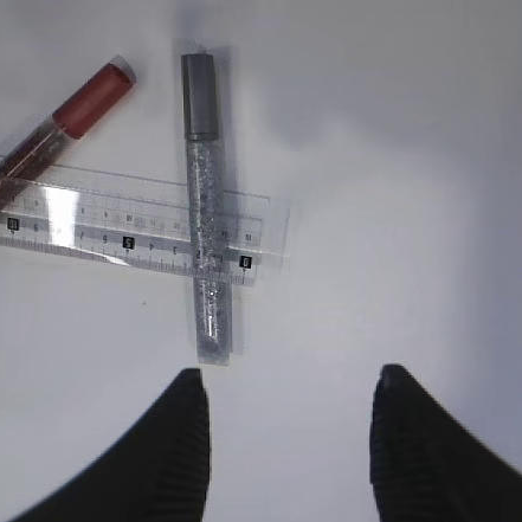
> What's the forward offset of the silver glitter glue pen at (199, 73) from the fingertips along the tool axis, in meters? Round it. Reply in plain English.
Moving straight along its axis, the tool tip reaches the level of the silver glitter glue pen at (199, 73) after 0.14 m.
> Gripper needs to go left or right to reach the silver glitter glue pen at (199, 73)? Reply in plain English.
To center on the silver glitter glue pen at (199, 73), the arm must translate left.
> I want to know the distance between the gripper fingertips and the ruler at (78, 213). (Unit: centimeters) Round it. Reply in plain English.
The distance from the fingertips to the ruler at (78, 213) is 16 cm.
